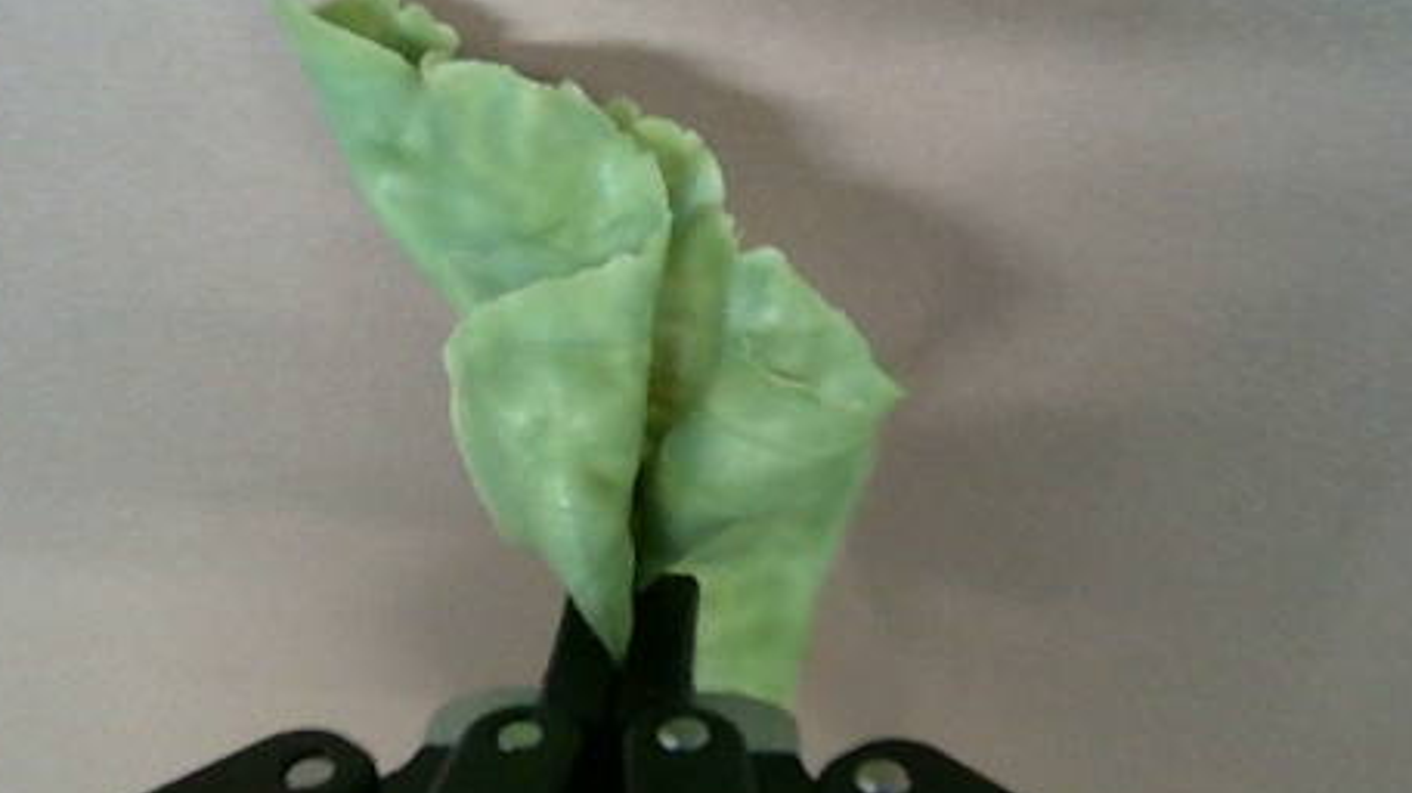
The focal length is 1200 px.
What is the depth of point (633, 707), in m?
0.13
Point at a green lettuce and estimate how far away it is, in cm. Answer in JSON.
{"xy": [667, 407], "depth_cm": 15.3}
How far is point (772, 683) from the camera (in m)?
0.16
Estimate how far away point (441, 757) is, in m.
0.12
